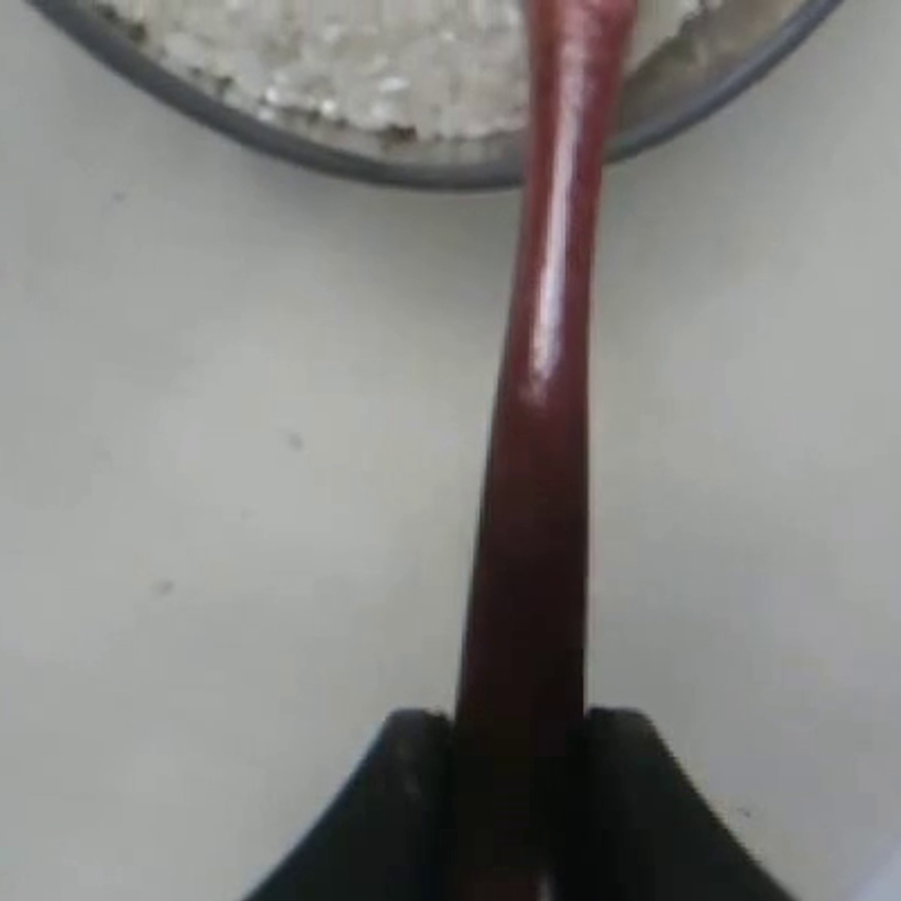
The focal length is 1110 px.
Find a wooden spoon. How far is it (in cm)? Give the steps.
Pixel: (521, 670)
Endpoints: (482, 494), (585, 502)
Size in the image = sqrt((585 - 482)^2 + (502 - 494)^2) = 103 px
Actual size ≈ 1.0 cm
Depth = focal length * actual size / size in the image = 1110 * 1.0 / 103 = 10.8 cm
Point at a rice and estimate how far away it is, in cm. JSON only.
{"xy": [377, 66], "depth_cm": 12.4}
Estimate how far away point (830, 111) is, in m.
0.24
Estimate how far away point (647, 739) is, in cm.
10.8
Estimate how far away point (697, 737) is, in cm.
34.9
